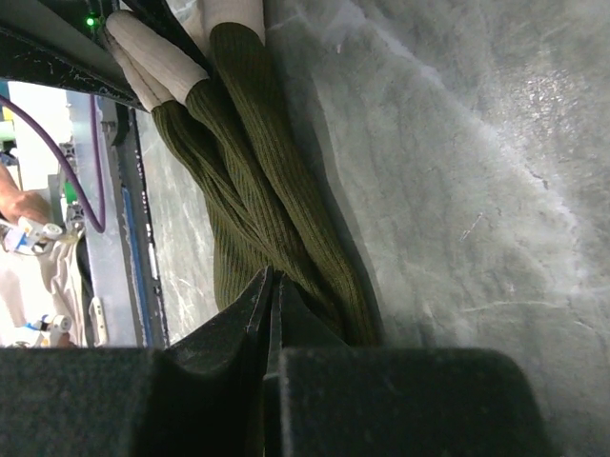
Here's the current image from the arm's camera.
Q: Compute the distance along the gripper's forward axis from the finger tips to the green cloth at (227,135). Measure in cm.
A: 3.2
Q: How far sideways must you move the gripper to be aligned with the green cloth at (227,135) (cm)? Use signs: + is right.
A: -1.5
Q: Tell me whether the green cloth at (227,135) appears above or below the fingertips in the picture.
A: above
